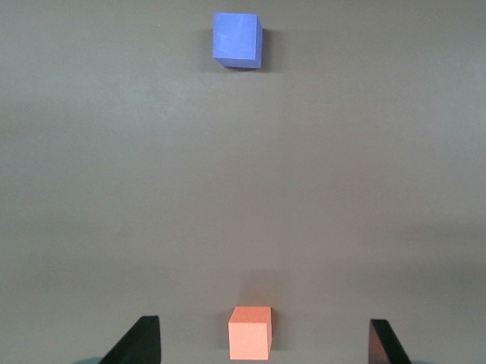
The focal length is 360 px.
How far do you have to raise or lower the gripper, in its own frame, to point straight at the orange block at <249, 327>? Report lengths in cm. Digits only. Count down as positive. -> 18.7
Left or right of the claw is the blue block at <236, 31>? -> left
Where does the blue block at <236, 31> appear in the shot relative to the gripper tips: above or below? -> Above.
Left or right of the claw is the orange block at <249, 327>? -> left
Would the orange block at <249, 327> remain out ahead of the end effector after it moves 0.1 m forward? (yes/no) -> Yes.
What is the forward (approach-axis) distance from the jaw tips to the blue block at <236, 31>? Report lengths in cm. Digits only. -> 34.8
